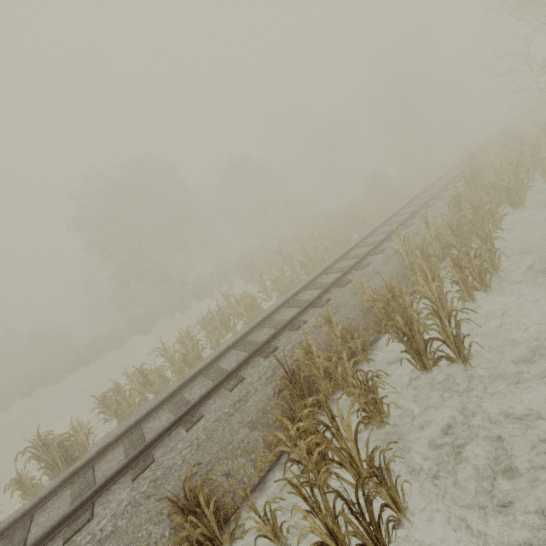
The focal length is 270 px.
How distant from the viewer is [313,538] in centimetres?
397

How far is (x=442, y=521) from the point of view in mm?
3439

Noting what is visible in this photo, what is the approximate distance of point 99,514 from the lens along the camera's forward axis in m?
4.98

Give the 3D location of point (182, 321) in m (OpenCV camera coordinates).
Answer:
(-7.26, 3.85, 21.81)

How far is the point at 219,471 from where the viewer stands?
191 inches

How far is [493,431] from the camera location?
13.3ft

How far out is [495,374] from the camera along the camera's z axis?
15.9ft

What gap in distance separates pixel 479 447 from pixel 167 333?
2000cm

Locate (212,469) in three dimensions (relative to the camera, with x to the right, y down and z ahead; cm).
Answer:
(-108, 352, 489)

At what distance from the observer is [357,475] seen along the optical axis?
390cm

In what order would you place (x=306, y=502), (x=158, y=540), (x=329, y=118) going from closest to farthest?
(x=306, y=502), (x=158, y=540), (x=329, y=118)

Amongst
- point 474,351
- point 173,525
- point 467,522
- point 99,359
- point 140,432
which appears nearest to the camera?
point 467,522

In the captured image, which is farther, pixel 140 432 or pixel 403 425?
pixel 140 432

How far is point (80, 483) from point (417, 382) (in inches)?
301

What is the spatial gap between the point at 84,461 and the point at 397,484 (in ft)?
22.8

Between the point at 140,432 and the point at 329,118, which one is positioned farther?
the point at 329,118

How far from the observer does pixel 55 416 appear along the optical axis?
15664 millimetres

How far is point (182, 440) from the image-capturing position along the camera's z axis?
5.79 meters

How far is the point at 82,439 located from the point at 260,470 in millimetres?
7034

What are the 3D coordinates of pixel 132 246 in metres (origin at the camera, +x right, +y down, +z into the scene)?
(-12.55, -2.40, 24.41)

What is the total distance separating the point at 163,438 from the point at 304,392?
3389 millimetres

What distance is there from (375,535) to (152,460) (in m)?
4.48

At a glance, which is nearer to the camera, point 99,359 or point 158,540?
point 158,540
